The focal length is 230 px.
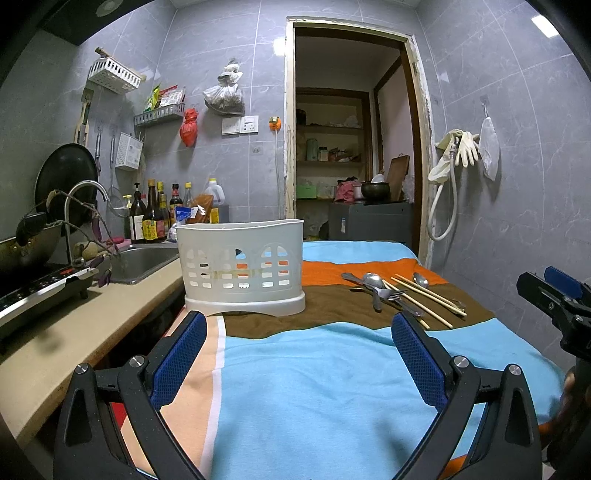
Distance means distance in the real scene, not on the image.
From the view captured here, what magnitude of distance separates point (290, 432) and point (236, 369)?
83 mm

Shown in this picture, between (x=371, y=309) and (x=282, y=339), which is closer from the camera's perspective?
(x=282, y=339)

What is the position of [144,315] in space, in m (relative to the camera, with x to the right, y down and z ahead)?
(-0.249, 0.108, 0.299)

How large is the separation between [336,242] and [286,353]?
19.57 inches

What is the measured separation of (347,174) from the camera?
223.7 centimetres

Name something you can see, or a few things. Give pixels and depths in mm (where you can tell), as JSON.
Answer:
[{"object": "counter", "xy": [74, 332]}, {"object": "sink", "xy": [144, 262]}, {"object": "white slotted utensil holder", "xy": [242, 264], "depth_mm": 289}]

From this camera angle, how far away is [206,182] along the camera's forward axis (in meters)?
0.962

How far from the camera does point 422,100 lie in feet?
2.897

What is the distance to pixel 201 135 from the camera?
0.909 meters

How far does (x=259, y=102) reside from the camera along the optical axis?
88.5cm

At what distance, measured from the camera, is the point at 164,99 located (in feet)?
2.527

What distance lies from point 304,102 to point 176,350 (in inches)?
101.33

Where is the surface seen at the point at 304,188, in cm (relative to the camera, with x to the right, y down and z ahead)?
(7.7, -58.5, 213.0)

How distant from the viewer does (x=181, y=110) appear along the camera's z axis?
82.9cm

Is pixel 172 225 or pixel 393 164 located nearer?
pixel 172 225

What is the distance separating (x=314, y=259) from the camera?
0.569 meters

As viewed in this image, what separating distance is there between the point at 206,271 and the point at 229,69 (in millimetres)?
1012

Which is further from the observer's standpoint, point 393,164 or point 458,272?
point 393,164
